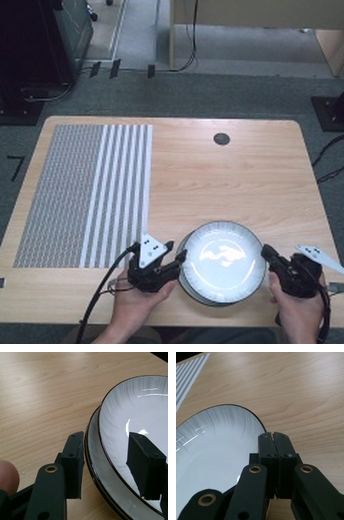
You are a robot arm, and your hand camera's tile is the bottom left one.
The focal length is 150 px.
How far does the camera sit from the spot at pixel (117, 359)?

I'd say 14.4in.

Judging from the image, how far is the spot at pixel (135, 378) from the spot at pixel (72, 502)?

About 6.5in apart.

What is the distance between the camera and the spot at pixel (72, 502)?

Roughly 5.7in from the viewpoint.

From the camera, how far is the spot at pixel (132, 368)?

The spot at pixel (132, 368) sits about 13.7in away.

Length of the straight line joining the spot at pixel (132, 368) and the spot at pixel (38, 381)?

Close to 8.6in.

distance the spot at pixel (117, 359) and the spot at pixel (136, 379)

They're about 8.2in apart.

